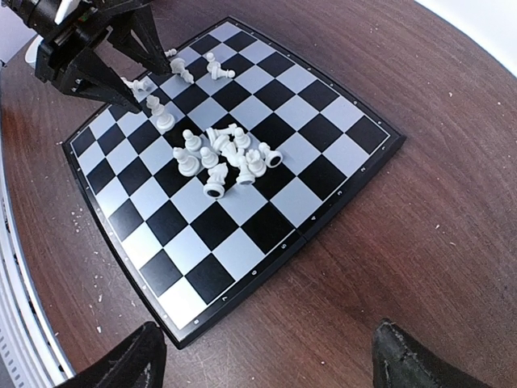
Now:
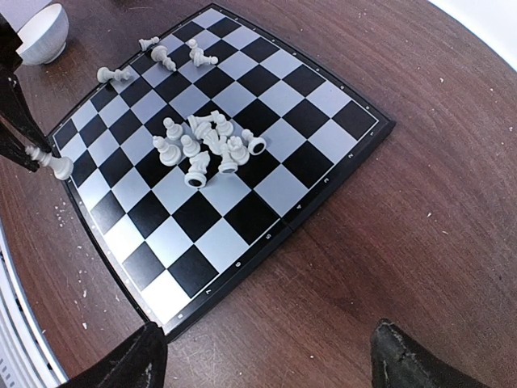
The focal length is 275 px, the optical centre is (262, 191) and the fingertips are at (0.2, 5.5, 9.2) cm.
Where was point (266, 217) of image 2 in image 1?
[281, 228]
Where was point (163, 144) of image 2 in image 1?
[183, 155]
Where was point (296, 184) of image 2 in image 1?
[311, 196]
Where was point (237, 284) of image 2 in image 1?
[253, 292]
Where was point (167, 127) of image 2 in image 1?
[186, 138]
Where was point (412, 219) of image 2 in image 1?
[421, 230]
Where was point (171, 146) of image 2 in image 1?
[190, 157]
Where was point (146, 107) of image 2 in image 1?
[165, 118]
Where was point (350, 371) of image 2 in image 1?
[360, 377]
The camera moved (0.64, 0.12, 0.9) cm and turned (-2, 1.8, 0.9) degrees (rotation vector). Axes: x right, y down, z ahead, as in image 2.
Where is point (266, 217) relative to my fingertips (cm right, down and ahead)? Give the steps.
Same point in image 1: (281, 228)
Lens distortion: small
Without the rotation = (281, 228) rotated by (2, -1.8, -0.9) degrees = (273, 218)
Parallax in x = 273 - 266 = 7 px, too small to triangulate
Depth by eye ≈ 21.4 cm
Right of the camera = (x - centre x) × depth / focal length = (266 - 262) × 21.4 / 275 = 0.3 cm
Down from the camera = (y - centre y) × depth / focal length = (217 - 191) × 21.4 / 275 = 2.0 cm
Offset = (right, down, depth) - fingertips = (0.3, 2.0, 21.4) - (0.2, 5.5, 9.2) = (0.1, -3.5, 12.2) cm
Between the fingers? no
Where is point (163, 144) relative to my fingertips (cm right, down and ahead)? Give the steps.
Same point in image 1: (183, 155)
Lens distortion: small
Without the rotation = (183, 155) rotated by (2, -1.8, -0.9) degrees = (172, 146)
Parallax in x = 172 - 163 = 9 px, too small to triangulate
Depth by eye ≈ 22.6 cm
Right of the camera ≈ -8.6 cm
Down from the camera ≈ -4.1 cm
Offset = (right, down, depth) - fingertips = (-8.6, -4.1, 22.6) - (0.2, 5.5, 9.2) = (-8.8, -9.6, 13.4) cm
Between the fingers? no
